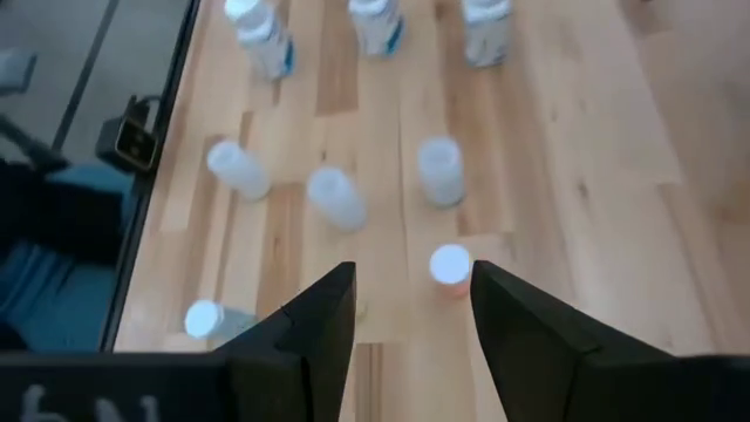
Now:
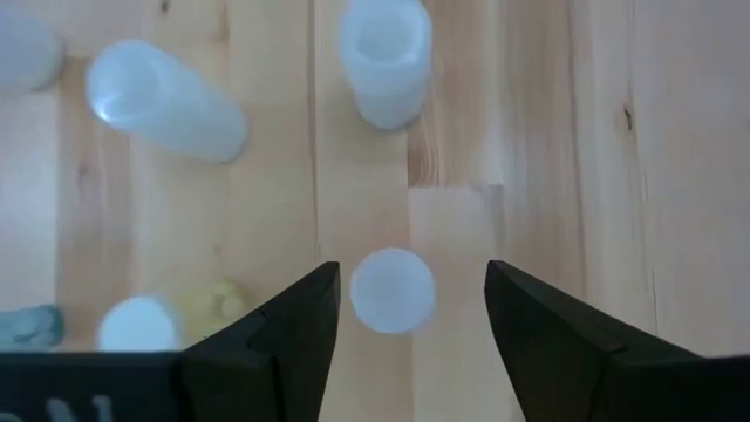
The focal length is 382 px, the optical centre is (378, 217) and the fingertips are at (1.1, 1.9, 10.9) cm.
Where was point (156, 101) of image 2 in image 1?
[334, 196]
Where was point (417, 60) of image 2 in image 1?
[454, 167]
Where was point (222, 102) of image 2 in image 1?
[355, 198]
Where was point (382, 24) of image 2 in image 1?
[436, 154]
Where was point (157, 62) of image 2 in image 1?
[338, 176]
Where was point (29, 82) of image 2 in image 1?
[258, 195]
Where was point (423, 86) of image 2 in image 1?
[460, 180]
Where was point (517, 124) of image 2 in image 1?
[517, 198]
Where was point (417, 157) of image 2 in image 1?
[462, 220]
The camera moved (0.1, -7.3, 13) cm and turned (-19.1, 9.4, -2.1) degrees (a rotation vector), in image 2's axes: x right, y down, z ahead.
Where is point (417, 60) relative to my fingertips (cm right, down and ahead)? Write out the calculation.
Match in image 1: (454, 167)
Lens distortion: small, but the parallax is too slight for a reliable depth
Depth: about 12.4 cm
Right of the camera = (x - centre x) * depth / focal length = (417 - 378) * 12.4 / 382 = 1.3 cm
Down from the camera = (y - centre y) * depth / focal length = (60 - 217) * 12.4 / 382 = -5.1 cm
From the fingertips = (right, down, depth) - fingertips = (1.3, -5.1, 12.4) - (1.1, 1.9, 10.9) = (0.2, -7.0, 1.5) cm
Is that point where the fingertips would close? no
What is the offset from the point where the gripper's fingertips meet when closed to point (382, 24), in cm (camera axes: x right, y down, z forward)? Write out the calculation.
Match in image 1: (436, 154)
Lens distortion: small, but the parallax is too slight for a reliable depth
Depth: about 12.4 cm
Right of the camera = (x - centre x) * depth / focal length = (382 - 378) * 12.4 / 382 = 0.1 cm
Down from the camera = (y - centre y) * depth / focal length = (24 - 217) * 12.4 / 382 = -6.3 cm
From the fingertips = (right, down, depth) - fingertips = (0.1, -6.3, 12.4) - (1.1, 1.9, 10.9) = (-1.0, -8.2, 1.5) cm
Is that point where the fingertips would close? no
